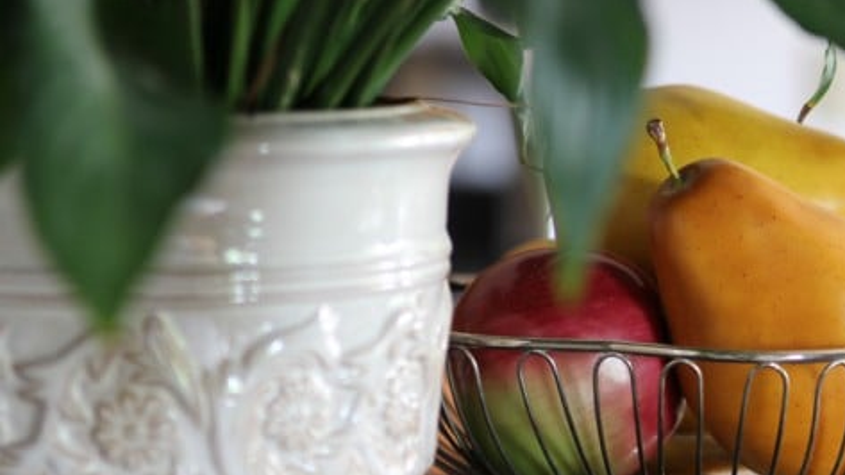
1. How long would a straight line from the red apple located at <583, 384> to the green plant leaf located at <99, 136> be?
311 mm.
